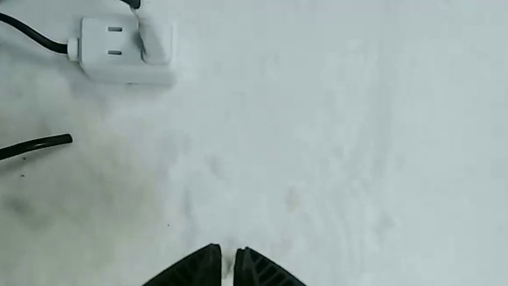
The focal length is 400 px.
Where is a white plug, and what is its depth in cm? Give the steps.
Pixel: (122, 49)
Edges: (68, 46), (174, 51)
Span in pixels = √((174 − 68)² + (51 − 46)²) = 106 px
Real span ≈ 5.6 cm
Depth = focal length × real span ÷ span in pixels = 400 × 5.6 ÷ 106 = 21.1 cm
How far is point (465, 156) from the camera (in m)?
0.22
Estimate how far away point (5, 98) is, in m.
0.21
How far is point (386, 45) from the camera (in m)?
0.22
